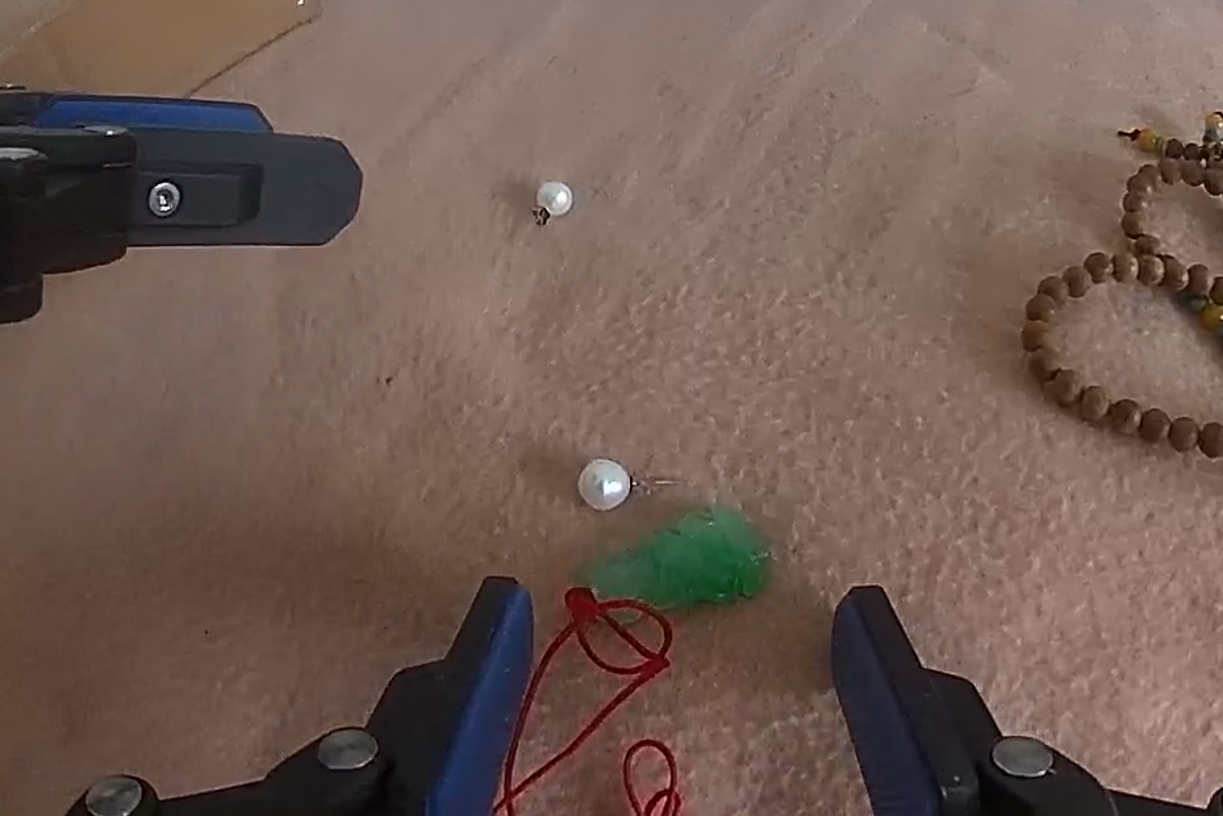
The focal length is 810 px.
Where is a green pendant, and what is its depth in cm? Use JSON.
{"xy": [687, 558], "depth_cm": 13.4}
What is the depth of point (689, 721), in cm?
11.9
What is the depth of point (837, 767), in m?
0.113
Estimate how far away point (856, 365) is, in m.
0.154
